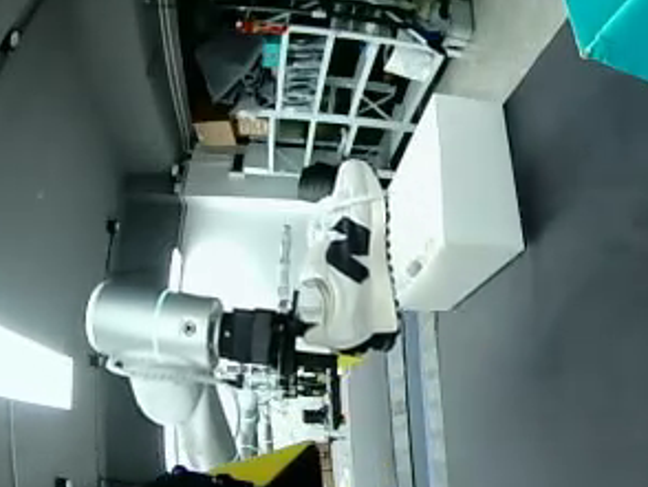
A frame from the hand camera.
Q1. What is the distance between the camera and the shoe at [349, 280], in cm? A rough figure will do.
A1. That's 60 centimetres.

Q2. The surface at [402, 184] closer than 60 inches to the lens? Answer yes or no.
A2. Yes

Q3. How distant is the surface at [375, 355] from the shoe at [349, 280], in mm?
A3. About 1384 millimetres.

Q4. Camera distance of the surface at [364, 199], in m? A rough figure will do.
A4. Roughly 0.64 metres.

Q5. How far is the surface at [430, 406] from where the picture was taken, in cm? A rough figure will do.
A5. The depth is 114 centimetres.

